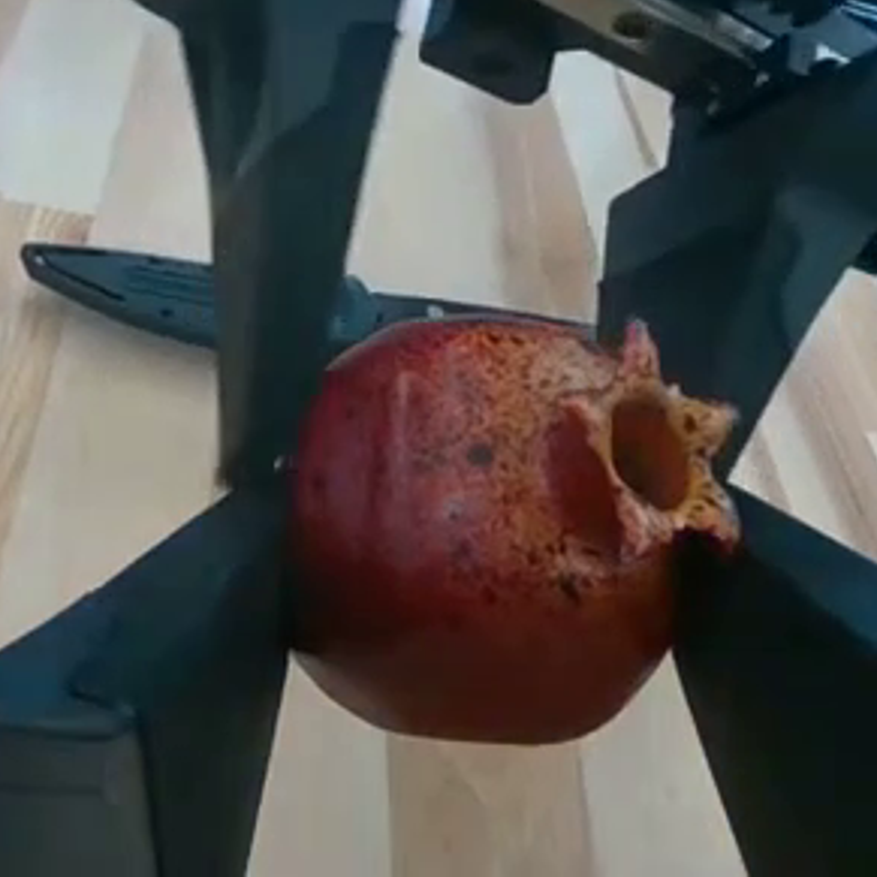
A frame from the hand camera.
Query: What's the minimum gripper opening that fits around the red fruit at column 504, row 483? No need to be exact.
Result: 4 centimetres
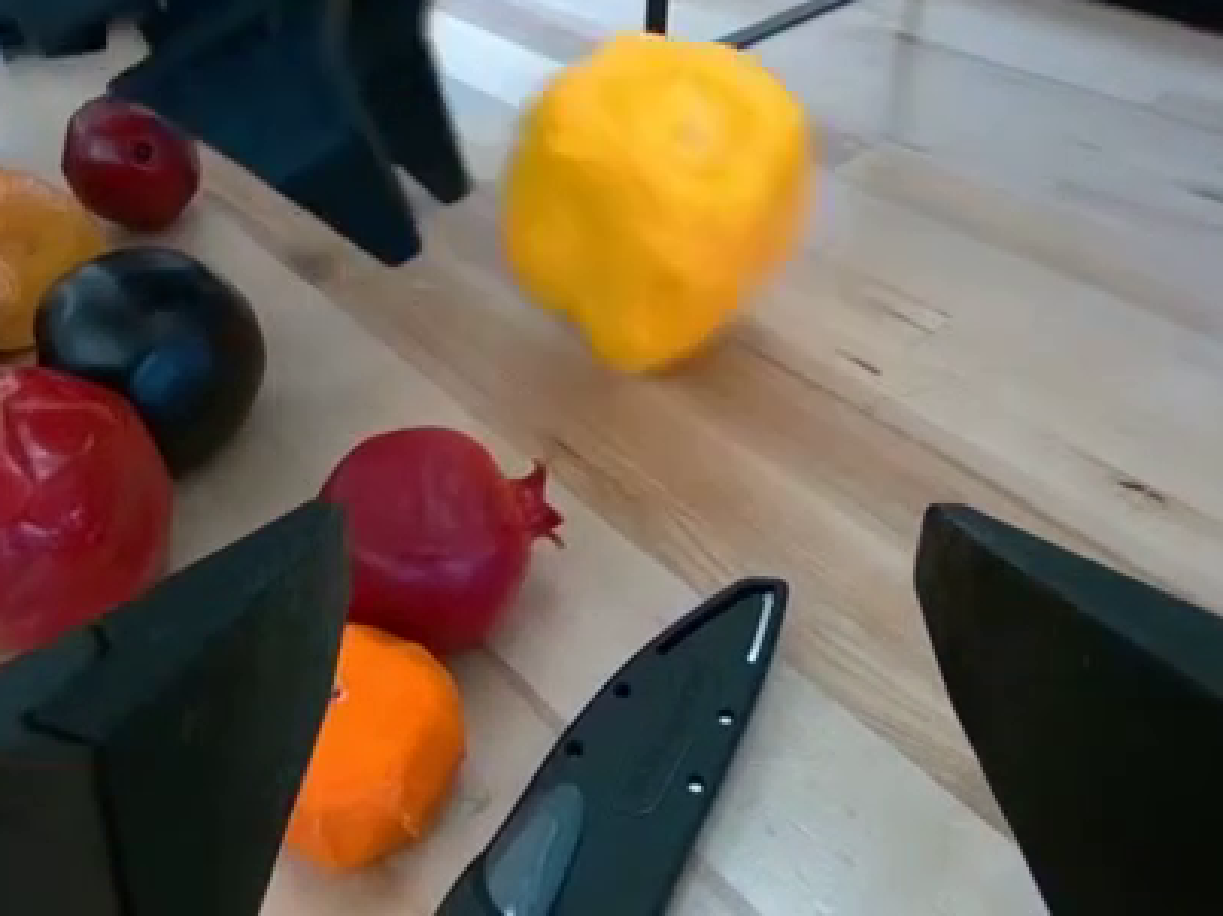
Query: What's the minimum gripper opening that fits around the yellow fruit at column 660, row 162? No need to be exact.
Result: 8 centimetres
